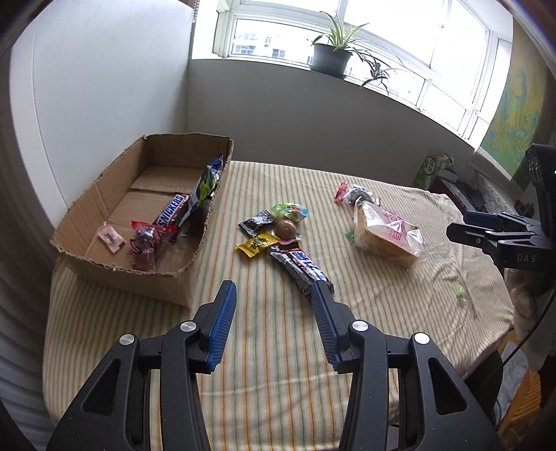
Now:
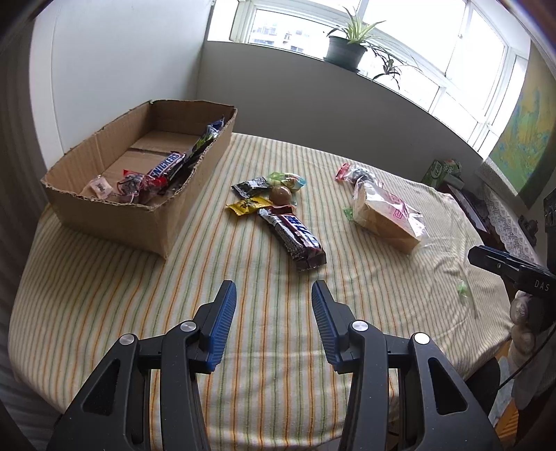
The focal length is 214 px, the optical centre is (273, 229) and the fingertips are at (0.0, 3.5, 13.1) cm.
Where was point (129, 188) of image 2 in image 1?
[143, 245]
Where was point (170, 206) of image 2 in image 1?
[192, 268]
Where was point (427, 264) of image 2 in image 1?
[426, 275]
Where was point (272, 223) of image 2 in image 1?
[282, 262]
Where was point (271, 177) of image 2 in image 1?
[274, 210]
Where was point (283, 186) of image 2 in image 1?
[287, 220]
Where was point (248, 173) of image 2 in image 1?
[251, 207]
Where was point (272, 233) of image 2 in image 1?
[283, 271]
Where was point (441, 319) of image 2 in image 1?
[441, 326]
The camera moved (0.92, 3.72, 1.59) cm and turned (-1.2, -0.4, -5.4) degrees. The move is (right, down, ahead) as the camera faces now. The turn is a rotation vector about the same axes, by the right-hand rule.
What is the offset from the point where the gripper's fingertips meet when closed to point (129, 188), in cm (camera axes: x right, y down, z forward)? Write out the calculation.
Same point in image 1: (143, 245)
Lens distortion: too large to triangulate
Depth by eye ≈ 16.1 cm
Right of the camera ≈ -13.3 cm
Down from the camera ≈ -3.8 cm
From the fingertips = (right, down, depth) - fingertips = (-13.3, -3.8, 16.1) - (0.0, 3.5, 13.1) = (-13.3, -7.3, 3.0) cm
Between the fingers? no
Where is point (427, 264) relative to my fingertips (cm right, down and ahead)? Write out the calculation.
Same point in image 1: (426, 275)
Lens distortion: too large to triangulate
Depth by eye ≈ 24.5 cm
Right of the camera ≈ 22.0 cm
Down from the camera ≈ 4.9 cm
From the fingertips = (right, down, depth) - fingertips = (22.0, 4.9, 24.5) - (0.0, 3.5, 13.1) = (22.0, 1.4, 11.4) cm
Between the fingers? no
